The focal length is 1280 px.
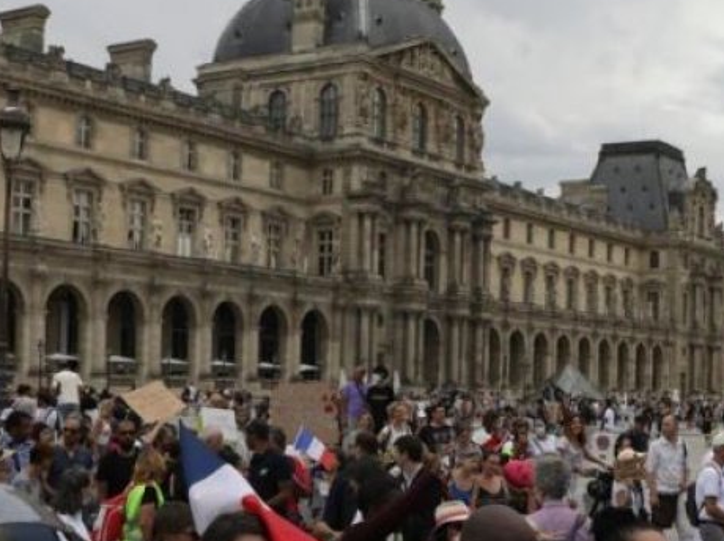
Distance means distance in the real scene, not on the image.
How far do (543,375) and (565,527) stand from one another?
63.5 meters

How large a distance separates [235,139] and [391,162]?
733 centimetres

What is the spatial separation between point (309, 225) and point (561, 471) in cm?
4862

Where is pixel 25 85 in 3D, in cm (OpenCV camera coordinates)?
(-1093, -601, 4368)

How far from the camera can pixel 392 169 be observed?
56.5 meters

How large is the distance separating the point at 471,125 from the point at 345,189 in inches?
382

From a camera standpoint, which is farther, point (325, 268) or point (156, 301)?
point (325, 268)

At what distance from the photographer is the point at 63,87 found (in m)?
44.9

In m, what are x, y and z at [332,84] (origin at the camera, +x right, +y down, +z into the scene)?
(-1.22, -8.04, 56.44)

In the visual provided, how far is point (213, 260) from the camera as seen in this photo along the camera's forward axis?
50.0 m

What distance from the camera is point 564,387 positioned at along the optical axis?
41.3 metres

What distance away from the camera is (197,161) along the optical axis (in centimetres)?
5097

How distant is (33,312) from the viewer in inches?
1630

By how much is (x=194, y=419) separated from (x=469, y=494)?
8.41m

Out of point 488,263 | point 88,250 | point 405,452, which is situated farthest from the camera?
point 488,263

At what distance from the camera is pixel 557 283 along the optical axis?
73.7 meters

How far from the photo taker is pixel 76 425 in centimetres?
1202

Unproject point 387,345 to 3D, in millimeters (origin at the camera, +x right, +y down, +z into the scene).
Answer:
(1121, 3228, 55485)

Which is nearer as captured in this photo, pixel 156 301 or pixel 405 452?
pixel 405 452

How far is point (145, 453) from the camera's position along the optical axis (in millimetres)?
7676

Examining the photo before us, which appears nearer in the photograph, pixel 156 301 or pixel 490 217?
pixel 156 301

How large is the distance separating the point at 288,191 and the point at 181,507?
50.5 meters

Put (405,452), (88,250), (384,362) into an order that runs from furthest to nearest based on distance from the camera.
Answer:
(384,362), (88,250), (405,452)
